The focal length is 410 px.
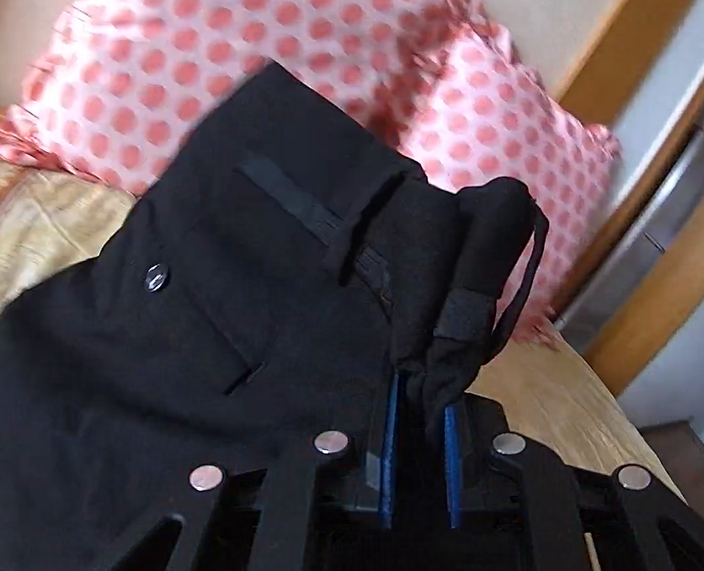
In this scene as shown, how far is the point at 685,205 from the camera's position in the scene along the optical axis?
132.6cm

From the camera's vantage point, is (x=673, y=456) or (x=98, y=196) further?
(x=673, y=456)

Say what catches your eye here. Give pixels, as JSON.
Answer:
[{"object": "pants", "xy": [264, 296]}]

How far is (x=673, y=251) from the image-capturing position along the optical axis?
1414 mm

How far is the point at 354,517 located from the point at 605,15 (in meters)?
0.828

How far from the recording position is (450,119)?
0.511m

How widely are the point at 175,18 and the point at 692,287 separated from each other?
6.393 feet

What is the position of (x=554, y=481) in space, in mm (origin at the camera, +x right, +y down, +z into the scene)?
(35, 37, 62)

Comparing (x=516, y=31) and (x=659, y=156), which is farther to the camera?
(x=659, y=156)

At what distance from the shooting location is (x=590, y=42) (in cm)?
55.0

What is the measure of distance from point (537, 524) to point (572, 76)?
75.9 centimetres

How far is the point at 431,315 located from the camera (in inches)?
4.16

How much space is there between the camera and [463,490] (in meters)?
0.068

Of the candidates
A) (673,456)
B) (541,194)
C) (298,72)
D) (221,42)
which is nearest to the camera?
(221,42)

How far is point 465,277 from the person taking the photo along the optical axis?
0.107 m

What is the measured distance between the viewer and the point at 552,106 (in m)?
0.556

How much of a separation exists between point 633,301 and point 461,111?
1590mm

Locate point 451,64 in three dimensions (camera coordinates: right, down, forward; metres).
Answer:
(0.128, -0.308, 0.498)
